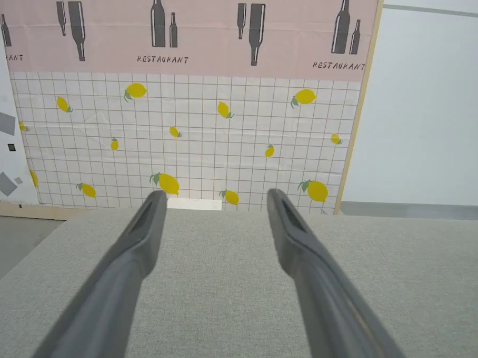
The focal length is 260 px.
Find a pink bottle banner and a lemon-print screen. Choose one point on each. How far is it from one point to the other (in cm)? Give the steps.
Pink bottle banner: pixel (197, 32), depth: about 81.0 cm
Lemon-print screen: pixel (186, 136), depth: about 93.9 cm
Gap in the image plane: about 31.5 cm
Depth gap = 93.9 - 81.0 = 12.9 cm
Distance = sqrt(gap in the image plane^2 + depth gap^2) = sqrt(31.5^2 + 12.9^2) = 34.0 cm
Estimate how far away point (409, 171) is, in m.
1.121
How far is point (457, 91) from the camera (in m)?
0.995
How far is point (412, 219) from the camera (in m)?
0.502
